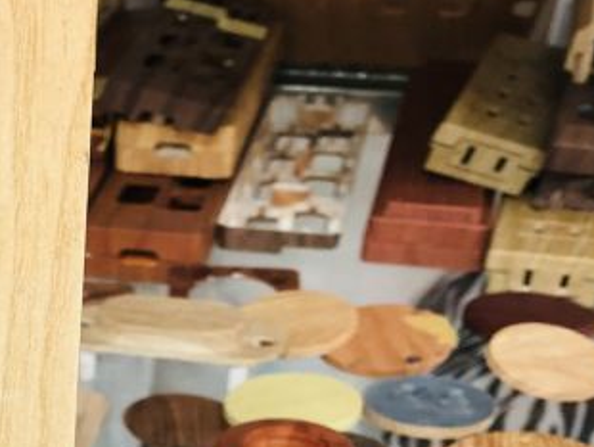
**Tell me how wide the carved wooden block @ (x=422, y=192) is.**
Somewhere near 4.9 centimeters.

